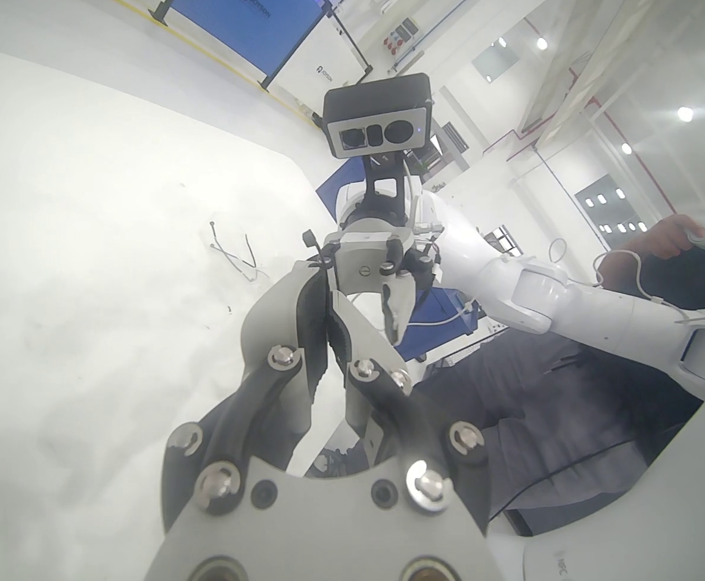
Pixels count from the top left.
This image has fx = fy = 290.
<question>Camera distance of point <465, 137>?</question>
<answer>585.5cm</answer>
<question>Which of point <484, 47> and point <383, 215> is at the greater distance from the camera?</question>
<answer>point <484, 47></answer>
<question>What's the depth of point <93, 443> in this frame?</question>
<answer>18.0cm</answer>
<question>What distance is point <120, 209> from the camera at?</question>
<answer>29.7cm</answer>
